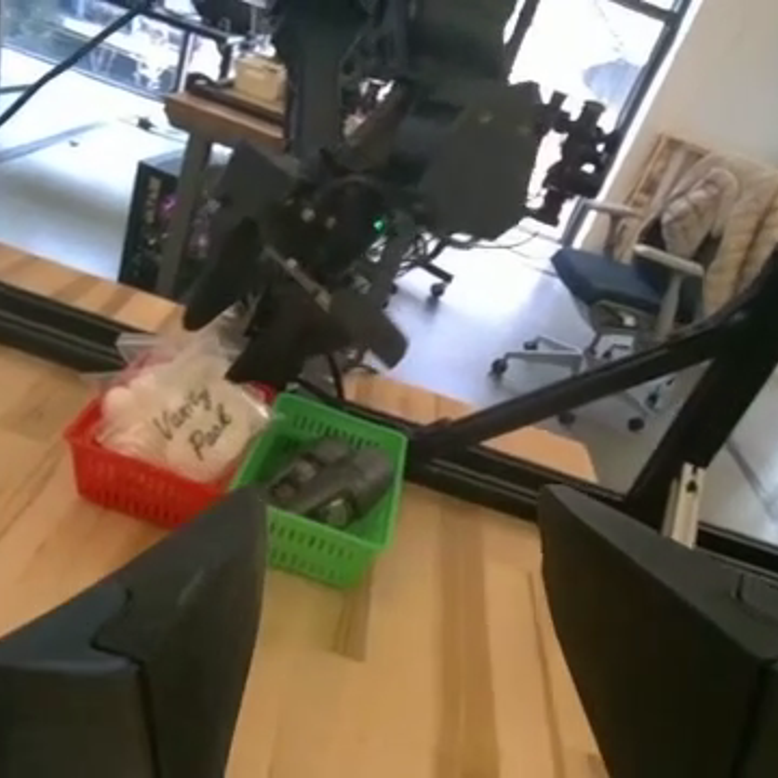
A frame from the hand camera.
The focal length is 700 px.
Aligning with the green tray seen at x=318, y=552. Lateral correction? Vertical correction? left: 33 mm, then down: 206 mm
